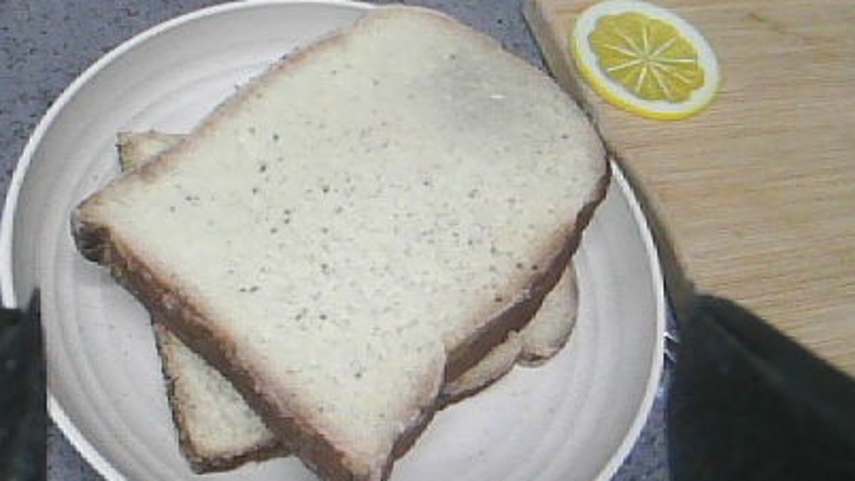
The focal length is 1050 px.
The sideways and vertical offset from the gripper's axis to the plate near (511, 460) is 4.8 cm to the right and 12.4 cm down.
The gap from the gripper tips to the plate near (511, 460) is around 20.3 cm.
